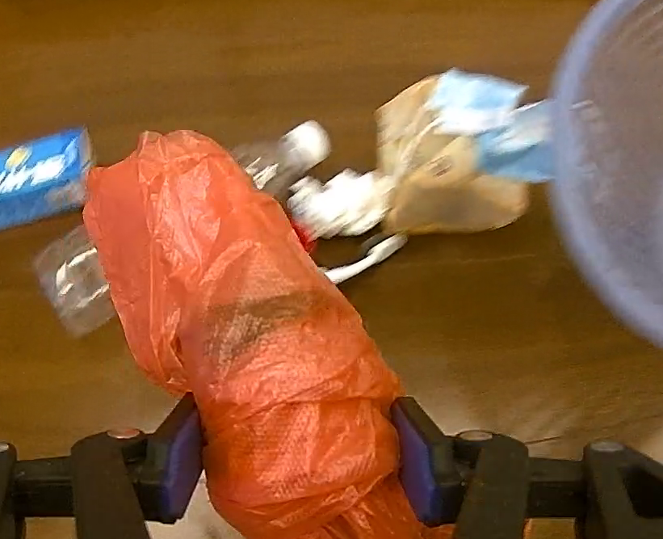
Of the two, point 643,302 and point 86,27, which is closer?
point 643,302

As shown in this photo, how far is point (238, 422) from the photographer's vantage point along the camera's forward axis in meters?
0.133

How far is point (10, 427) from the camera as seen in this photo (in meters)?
0.359

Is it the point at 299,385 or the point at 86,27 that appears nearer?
the point at 299,385

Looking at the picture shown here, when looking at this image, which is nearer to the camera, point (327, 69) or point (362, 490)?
point (362, 490)

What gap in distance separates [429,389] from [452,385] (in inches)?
0.67

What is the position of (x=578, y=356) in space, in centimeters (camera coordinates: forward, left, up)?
(41.1, -18.1, -6.4)

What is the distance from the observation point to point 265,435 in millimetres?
131

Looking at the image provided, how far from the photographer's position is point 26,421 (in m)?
0.362

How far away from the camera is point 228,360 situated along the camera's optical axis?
0.453 ft

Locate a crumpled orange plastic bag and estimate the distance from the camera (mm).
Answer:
(253,305), 144 mm

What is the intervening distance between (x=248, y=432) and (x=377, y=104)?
1.488 ft

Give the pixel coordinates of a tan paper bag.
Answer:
(446, 168)

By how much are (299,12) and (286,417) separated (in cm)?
57.8

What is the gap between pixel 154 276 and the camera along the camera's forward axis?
15.6cm

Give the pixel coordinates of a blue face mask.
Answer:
[496, 120]

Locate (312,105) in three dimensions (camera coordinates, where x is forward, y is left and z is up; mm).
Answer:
(534, 17, 149)

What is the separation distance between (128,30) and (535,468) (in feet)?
2.079

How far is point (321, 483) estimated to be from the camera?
0.127 meters

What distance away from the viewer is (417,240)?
0.456m
